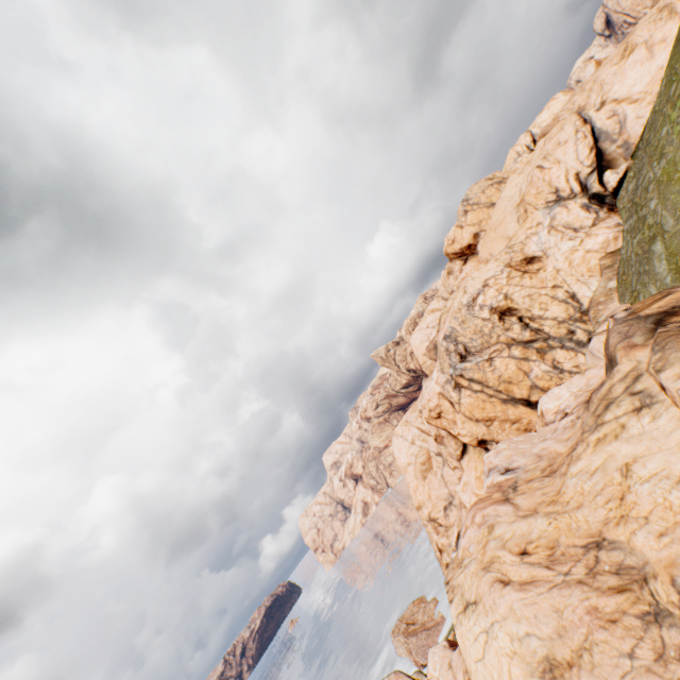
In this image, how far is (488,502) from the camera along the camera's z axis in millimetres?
18375

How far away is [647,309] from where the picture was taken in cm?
1734

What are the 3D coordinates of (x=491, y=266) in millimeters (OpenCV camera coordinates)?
(16741, -8165, 37594)

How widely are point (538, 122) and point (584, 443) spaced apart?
6588 centimetres

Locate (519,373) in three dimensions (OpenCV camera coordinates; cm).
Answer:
(1739, 325, 3303)

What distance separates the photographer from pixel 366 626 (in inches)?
2793

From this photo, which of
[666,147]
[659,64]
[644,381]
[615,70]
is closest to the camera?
[644,381]

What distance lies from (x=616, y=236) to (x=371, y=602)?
283 ft

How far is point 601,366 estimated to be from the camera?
2231 cm

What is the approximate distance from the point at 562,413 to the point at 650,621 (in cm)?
1469

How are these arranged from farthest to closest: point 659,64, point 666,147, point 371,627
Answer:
point 371,627 → point 659,64 → point 666,147

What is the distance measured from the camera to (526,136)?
60.6 metres

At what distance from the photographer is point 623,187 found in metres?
30.1

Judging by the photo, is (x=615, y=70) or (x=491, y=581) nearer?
(x=491, y=581)

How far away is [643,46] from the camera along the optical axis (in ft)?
92.4

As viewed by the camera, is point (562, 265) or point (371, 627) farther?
point (371, 627)

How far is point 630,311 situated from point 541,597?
1508 centimetres

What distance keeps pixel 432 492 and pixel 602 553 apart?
52.5m

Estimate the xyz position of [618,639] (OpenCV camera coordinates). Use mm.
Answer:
(8325, 8927, 10148)

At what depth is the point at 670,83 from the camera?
838 inches

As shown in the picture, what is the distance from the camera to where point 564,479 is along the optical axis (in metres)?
16.1

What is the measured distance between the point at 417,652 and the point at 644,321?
5049 cm

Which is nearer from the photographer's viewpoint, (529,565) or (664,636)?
(664,636)
